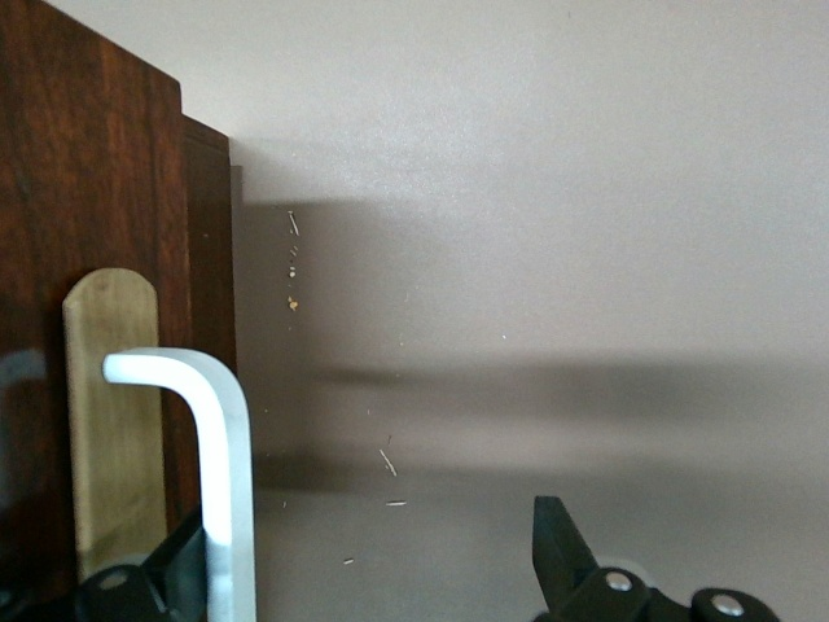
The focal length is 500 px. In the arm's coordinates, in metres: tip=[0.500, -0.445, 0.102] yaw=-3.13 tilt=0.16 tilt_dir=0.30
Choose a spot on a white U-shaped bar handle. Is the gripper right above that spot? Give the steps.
White U-shaped bar handle: at (194, 375)
Spot straight below the gripper: (430, 405)
Offset right in the image ≈ -0.036 m
Offset up in the image ≈ 0.054 m
Image right, in the arm's axes = (cos(yaw), sin(yaw)) = (cos(-3.13), sin(-3.13)) = (-1.000, -0.012)
Image up, in the arm's axes = (-sin(yaw), cos(yaw)) = (0.012, -1.000)
Move = offset right * image right + offset up * image up = -0.036 * (-1.000, -0.012) + 0.054 * (0.012, -1.000) = (0.037, -0.054) m
Target = tip + move = (0.500, -0.445) + (0.037, -0.054) = (0.537, -0.499) m
Distance to move = sqrt(0.037^2 + (-0.054)^2) = 0.065 m
Lined up (within 0.02 m)? 0.065 >= 0.02, so no
